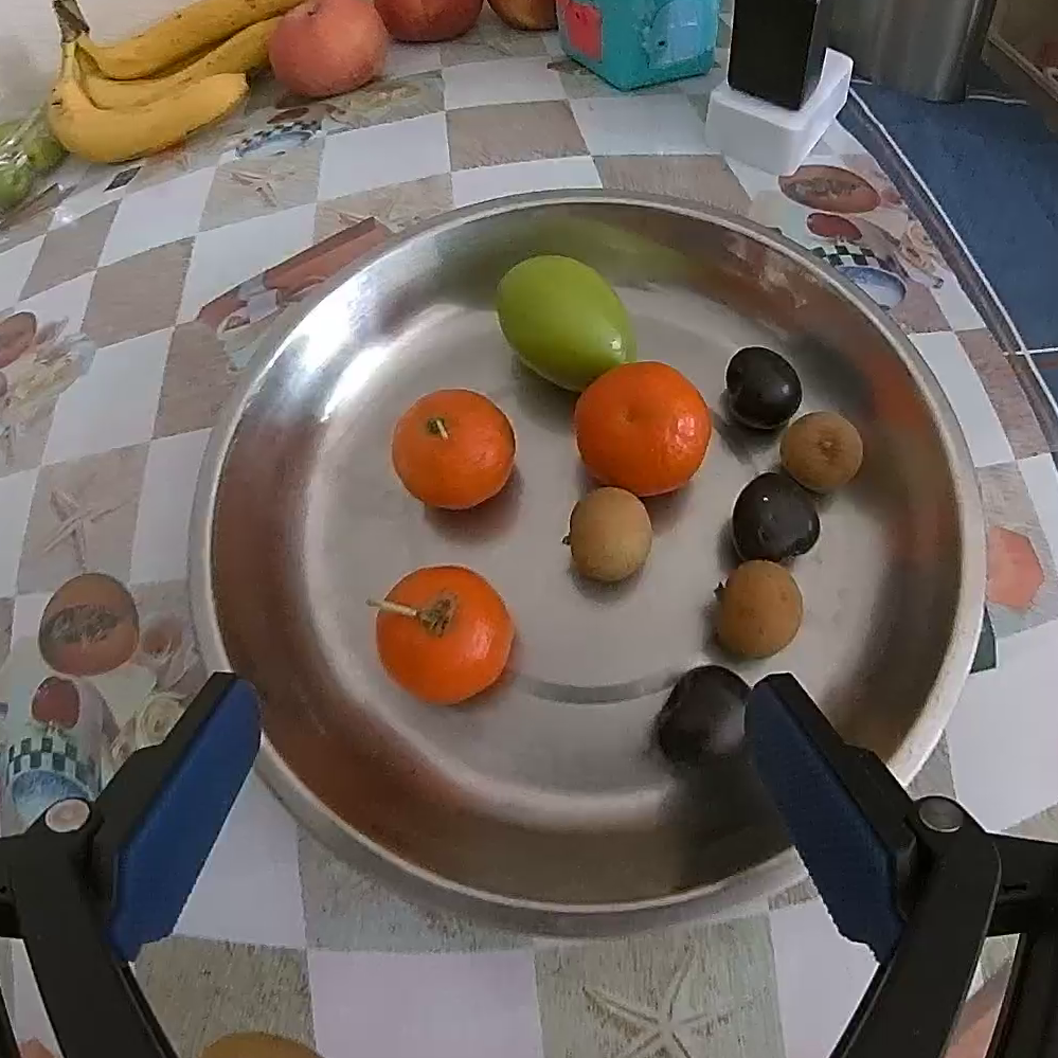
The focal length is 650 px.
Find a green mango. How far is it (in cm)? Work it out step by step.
Location: (562, 321)
Endpoints: (512, 349), (613, 288)
Size in pixels = sqrt((613 - 512)^2 + (349 - 288)^2) = 118 px
Real size: about 3.8 cm
Depth = focal length * real size / size in pixels = 650 * 3.8 / 118 = 20.9 cm
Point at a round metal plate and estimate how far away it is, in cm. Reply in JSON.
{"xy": [311, 750], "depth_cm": 15.9}
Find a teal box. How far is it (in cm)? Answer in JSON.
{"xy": [634, 3], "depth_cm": 25.0}
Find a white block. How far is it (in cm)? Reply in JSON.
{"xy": [765, 137], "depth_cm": 25.1}
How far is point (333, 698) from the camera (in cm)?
18.0
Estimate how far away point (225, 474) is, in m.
0.19
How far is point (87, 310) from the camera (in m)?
0.28
